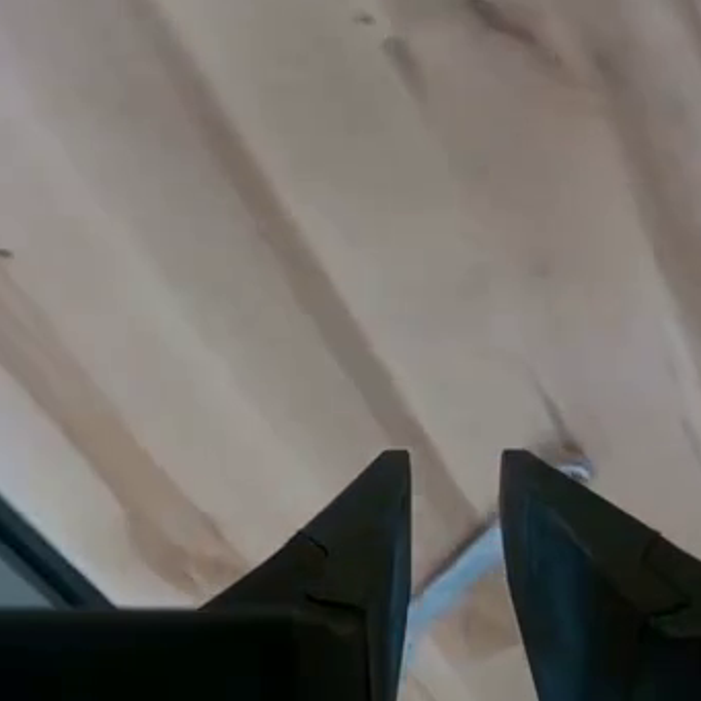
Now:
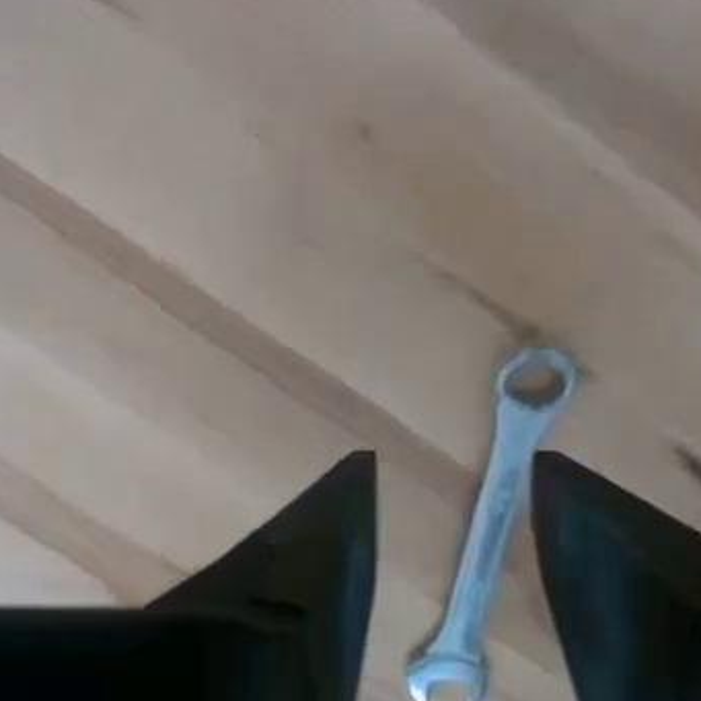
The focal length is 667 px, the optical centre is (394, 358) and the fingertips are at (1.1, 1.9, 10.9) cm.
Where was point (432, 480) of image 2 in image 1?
[446, 511]
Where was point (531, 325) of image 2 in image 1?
[576, 445]
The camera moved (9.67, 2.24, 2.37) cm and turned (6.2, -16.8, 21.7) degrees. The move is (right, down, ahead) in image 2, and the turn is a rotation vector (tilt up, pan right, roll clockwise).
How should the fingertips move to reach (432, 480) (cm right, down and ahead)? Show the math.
Match in image 1: (446, 511)
Lens distortion: small
Without the rotation = (446, 511) rotated by (-6.2, 16.8, -21.7) degrees = (730, 531)
Parallax in x = 730 - 432 = 298 px
Pixels from centre = 730 - 394 = 336 px
Depth = (focal length * move right - pixels from centre * move ahead) / parallax = (667 * 9.67 - 336 * 2.37) / 298 = (6449.89 - 796.32) / 298 = 5653.57 / 298 = 19.0 cm
Right of the camera = (x - centre x) * depth / focal length = (432 - 394) * 19.0 / 667 = 1.1 cm
Down from the camera = (y - centre y) * depth / focal length = (480 - 358) * 19.0 / 667 = 3.5 cm
Offset = (right, down, depth) - fingertips = (1.1, 3.5, 19.0) - (1.1, 1.9, 10.9) = (0.0, 1.6, 8.1) cm
Between the fingers? no
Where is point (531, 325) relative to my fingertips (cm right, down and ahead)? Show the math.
Match in image 1: (576, 445)
Lens distortion: small
Without the rotation = (576, 445) rotated by (-6.2, 16.8, -21.7) degrees = (851, 410)
Parallax in x = 851 - 531 = 320 px
Pixels from centre = 851 - 394 = 457 px
Depth = (focal length * move right - pixels from centre * move ahead) / parallax = (667 * 9.67 - 457 * 2.37) / 320 = (6449.89 - 1083.09) / 320 = 5366.8 / 320 = 16.8 cm
Right of the camera = (x - centre x) * depth / focal length = (531 - 394) * 16.8 / 667 = 3.5 cm
Down from the camera = (y - centre y) * depth / focal length = (325 - 358) * 16.8 / 667 = -0.8 cm
Offset = (right, down, depth) - fingertips = (3.5, -0.8, 16.8) - (1.1, 1.9, 10.9) = (2.4, -2.7, 5.9) cm
Between the fingers? no
